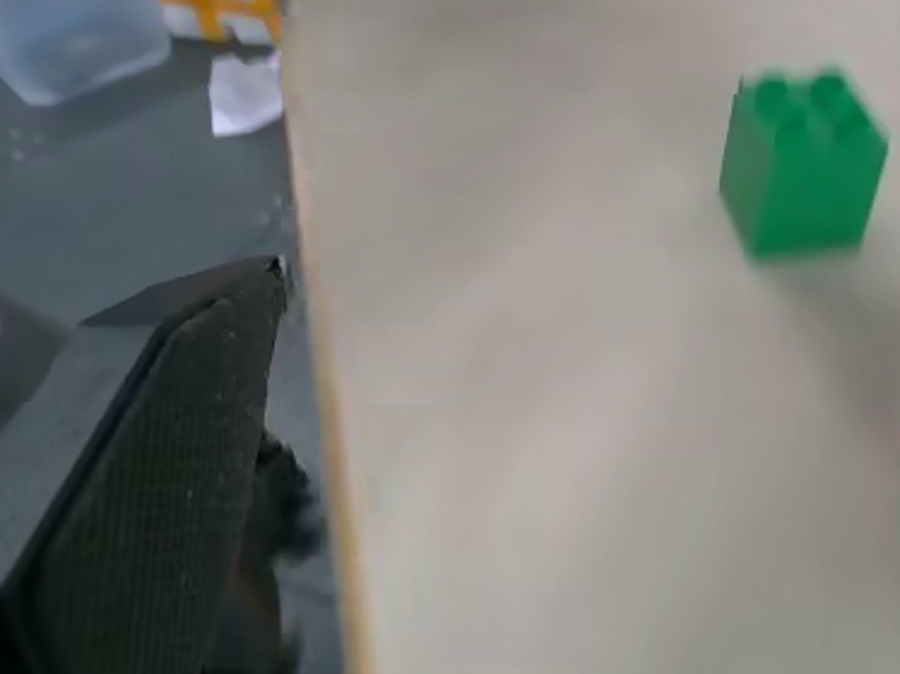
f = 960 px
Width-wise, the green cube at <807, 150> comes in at 4.4 cm.
